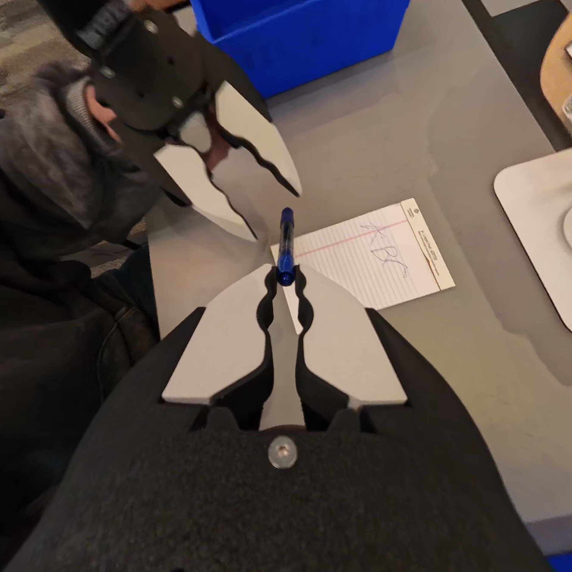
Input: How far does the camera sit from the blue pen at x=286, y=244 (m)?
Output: 0.154 metres
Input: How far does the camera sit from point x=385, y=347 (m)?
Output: 0.078 metres
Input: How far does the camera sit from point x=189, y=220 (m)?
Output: 0.369 metres
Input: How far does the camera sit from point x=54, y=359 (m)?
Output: 0.332 metres
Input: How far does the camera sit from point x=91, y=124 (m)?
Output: 0.228 metres
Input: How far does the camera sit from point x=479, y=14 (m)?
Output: 0.373 metres
